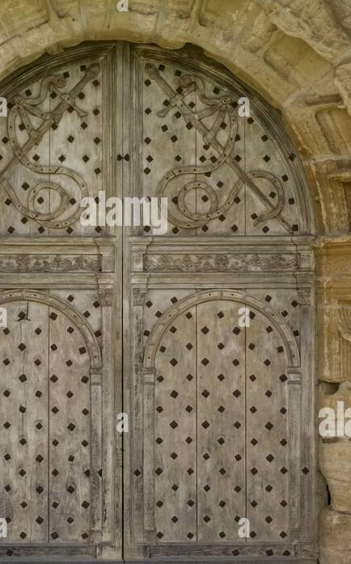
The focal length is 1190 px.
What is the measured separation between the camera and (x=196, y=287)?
6.43 m

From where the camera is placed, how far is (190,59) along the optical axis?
21.1 ft

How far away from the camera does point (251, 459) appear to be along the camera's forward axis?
21.0ft

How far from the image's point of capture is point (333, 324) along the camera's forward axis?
20.4 ft

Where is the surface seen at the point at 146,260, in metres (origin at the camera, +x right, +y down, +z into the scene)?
(-0.15, -0.11, 6.42)

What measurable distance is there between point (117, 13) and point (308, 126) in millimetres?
1146

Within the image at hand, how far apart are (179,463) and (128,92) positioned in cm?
200

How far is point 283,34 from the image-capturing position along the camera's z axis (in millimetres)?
6092

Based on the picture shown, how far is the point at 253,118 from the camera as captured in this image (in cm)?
648

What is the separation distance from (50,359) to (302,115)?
184 cm

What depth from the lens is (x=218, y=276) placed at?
643 centimetres

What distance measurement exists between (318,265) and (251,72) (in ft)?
3.55

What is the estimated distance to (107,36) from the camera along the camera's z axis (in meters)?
6.28

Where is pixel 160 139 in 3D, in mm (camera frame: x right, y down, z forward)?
(-81, -769, 6434)

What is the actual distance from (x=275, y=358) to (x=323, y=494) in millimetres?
753

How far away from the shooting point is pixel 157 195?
21.1ft

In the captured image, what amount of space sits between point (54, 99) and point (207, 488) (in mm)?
2242

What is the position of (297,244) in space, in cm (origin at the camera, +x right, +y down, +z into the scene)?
(65, -20, 644)
